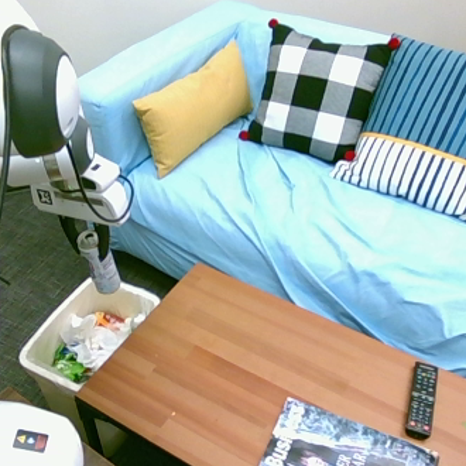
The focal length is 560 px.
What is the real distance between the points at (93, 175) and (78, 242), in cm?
20.6
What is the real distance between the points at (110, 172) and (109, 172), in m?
0.004
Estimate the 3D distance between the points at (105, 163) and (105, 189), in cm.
5.0
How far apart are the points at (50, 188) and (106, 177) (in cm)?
13.9
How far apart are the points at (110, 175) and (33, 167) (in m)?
0.16
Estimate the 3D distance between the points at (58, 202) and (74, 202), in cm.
3.8
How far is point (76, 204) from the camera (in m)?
1.03
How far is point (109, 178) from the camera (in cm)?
97.0
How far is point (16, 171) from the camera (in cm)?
85.0
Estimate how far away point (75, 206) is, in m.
1.04
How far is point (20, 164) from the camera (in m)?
0.84
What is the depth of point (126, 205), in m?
1.02
